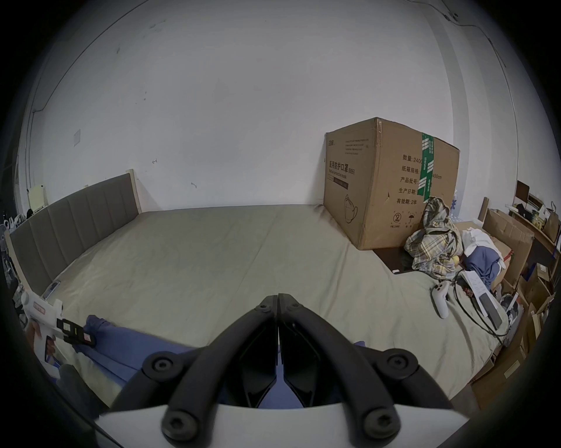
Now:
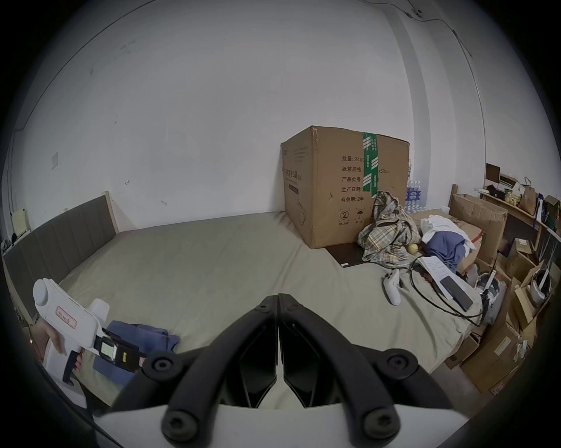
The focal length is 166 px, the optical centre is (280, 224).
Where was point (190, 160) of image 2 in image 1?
[226, 142]
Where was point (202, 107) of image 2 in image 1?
[241, 87]
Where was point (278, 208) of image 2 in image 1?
[316, 201]
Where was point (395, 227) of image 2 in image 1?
[446, 236]
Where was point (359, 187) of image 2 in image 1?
[414, 190]
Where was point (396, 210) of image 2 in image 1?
[446, 219]
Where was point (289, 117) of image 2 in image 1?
[335, 107]
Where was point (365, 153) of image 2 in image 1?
[423, 155]
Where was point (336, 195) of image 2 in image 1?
[393, 196]
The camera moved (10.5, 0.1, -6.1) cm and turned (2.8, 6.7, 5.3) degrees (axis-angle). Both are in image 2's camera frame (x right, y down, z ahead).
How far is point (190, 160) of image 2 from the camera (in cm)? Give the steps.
Match in image 1: (226, 142)
Lens distortion: too large to triangulate
Depth by eye ≈ 88.9 cm
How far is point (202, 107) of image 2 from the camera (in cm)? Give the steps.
Match in image 1: (241, 87)
Lens distortion: too large to triangulate
Depth by eye ≈ 77.1 cm
